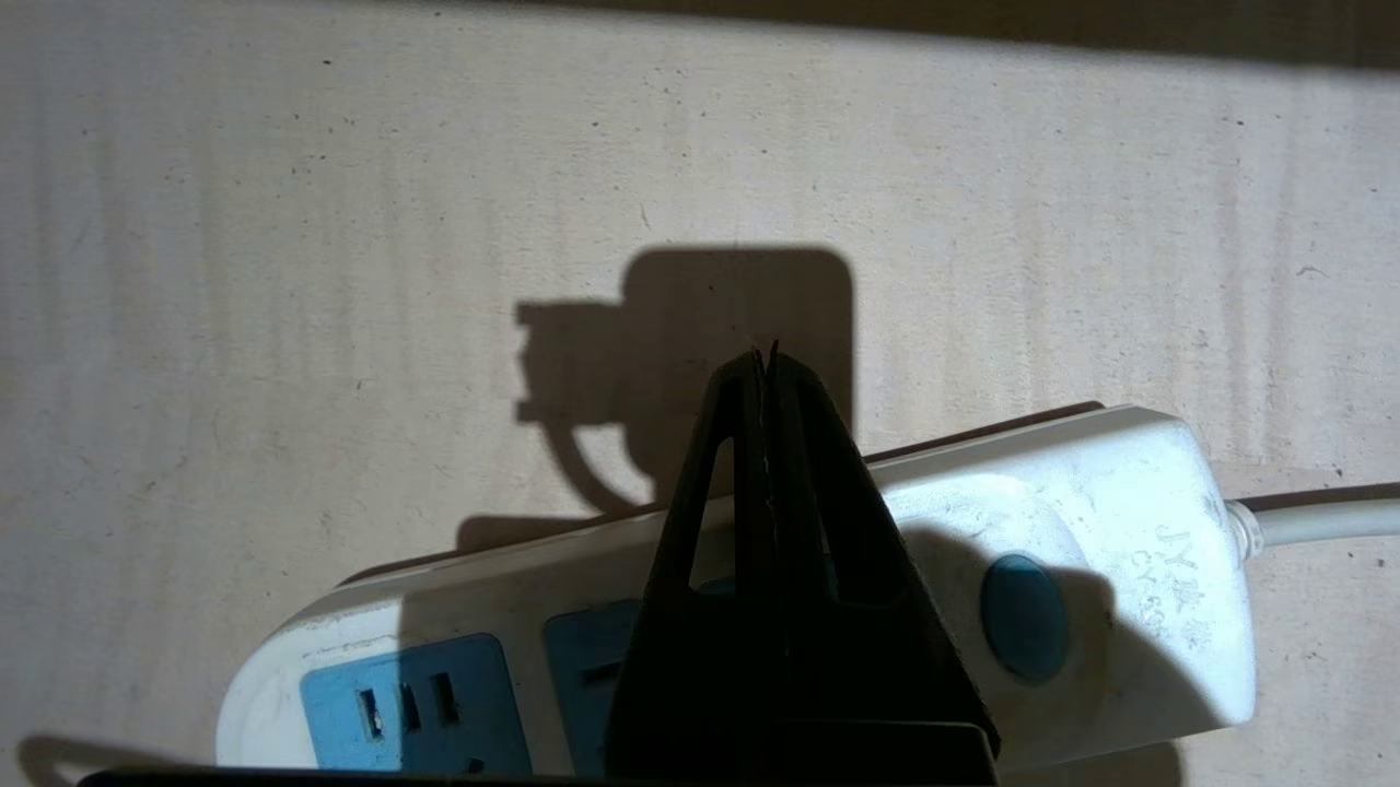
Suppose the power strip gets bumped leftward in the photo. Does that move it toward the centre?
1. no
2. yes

2. yes

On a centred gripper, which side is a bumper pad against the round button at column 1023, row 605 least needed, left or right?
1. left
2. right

1. left

